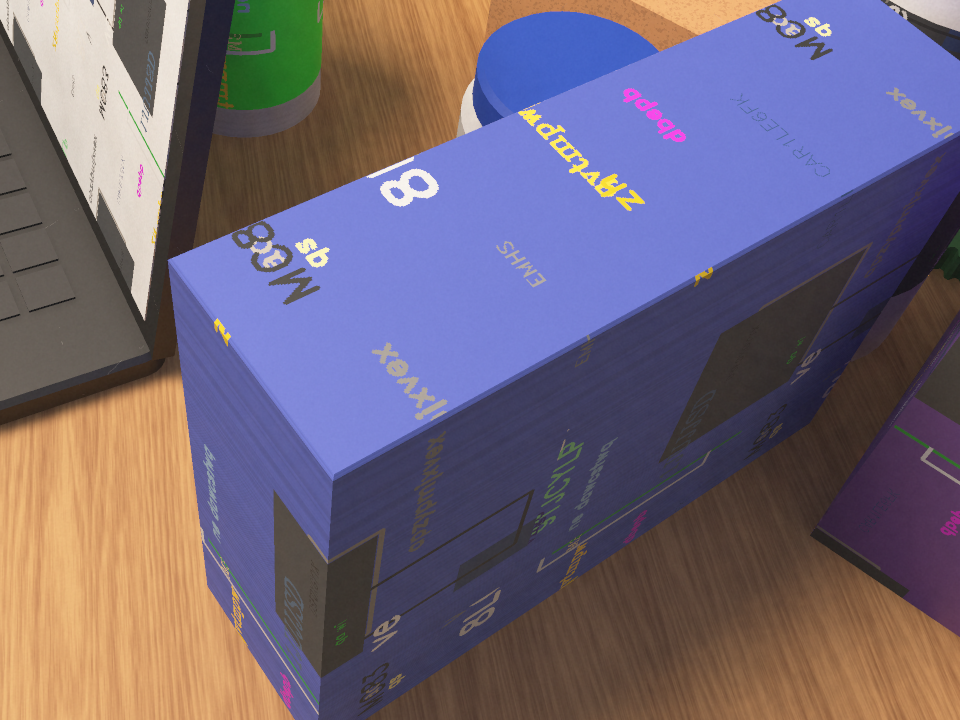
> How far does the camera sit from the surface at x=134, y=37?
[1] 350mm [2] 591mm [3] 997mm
1
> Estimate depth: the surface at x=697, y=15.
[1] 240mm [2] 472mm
2
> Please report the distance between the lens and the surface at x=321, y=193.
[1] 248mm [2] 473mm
2
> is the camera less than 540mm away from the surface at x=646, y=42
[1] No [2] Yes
2
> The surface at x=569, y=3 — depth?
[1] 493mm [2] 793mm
1
